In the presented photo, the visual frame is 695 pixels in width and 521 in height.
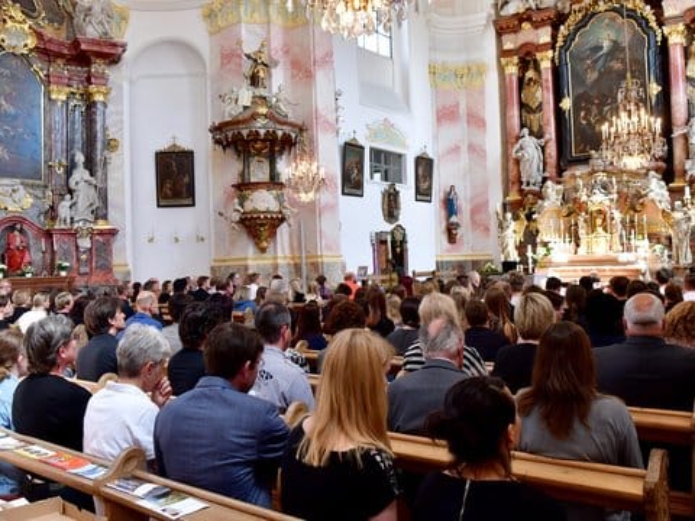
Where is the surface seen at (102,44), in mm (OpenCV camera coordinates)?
(-5373, -4740, 15289)

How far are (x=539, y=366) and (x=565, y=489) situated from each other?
0.51 m

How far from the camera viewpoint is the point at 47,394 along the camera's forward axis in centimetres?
327

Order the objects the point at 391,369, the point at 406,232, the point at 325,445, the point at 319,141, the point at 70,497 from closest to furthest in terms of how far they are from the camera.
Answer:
the point at 325,445 → the point at 70,497 → the point at 391,369 → the point at 319,141 → the point at 406,232

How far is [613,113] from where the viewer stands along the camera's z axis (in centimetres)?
1787

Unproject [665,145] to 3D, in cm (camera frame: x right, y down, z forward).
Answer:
(793, -287, 1742)

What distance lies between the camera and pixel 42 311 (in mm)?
6774

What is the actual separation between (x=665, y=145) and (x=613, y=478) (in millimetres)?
17094

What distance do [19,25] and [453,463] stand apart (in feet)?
50.6

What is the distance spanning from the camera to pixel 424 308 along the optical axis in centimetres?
379

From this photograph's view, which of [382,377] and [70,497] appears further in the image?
[70,497]

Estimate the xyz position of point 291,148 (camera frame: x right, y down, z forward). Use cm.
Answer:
(-121, -243, 1510)

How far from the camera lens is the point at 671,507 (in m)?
3.04

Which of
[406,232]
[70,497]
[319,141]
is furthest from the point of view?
[406,232]

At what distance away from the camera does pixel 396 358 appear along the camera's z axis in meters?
4.66

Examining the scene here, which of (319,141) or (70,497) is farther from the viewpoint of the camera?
(319,141)

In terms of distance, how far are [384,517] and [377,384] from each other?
393mm

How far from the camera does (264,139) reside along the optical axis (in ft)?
47.2

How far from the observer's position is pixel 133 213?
16.1 metres

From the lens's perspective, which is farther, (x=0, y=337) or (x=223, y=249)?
(x=223, y=249)

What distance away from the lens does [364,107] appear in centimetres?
1717

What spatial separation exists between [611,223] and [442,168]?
5.30m

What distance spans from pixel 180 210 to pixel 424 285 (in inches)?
363
